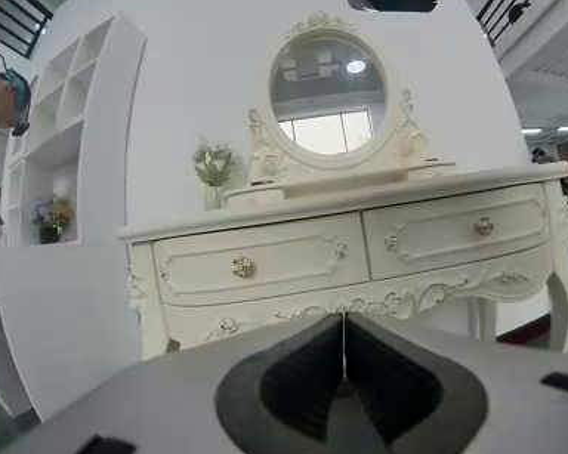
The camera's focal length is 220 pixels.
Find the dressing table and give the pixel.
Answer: (354, 250)
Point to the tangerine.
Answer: not in this picture
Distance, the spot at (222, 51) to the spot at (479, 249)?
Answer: 1225mm
